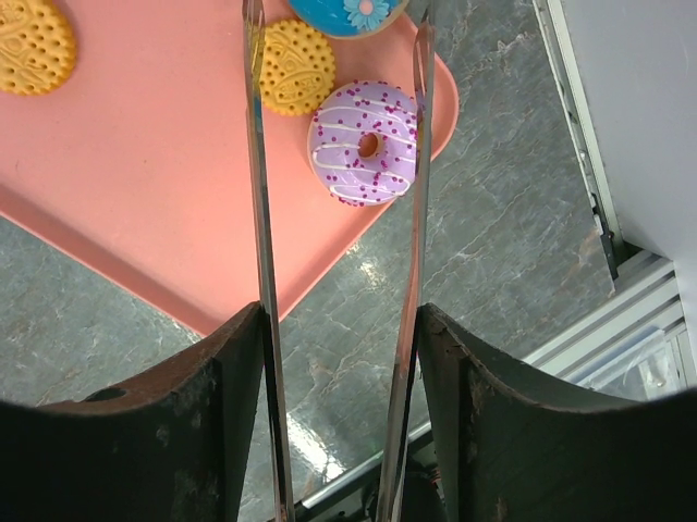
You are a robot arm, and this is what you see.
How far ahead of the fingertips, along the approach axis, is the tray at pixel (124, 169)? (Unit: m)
0.107

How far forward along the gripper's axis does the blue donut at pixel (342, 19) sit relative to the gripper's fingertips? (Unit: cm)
13.6

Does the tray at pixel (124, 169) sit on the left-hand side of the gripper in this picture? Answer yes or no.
Yes.

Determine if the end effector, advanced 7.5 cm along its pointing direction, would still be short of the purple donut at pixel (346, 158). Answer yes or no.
Yes.

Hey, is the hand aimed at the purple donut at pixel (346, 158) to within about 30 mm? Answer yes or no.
Yes.

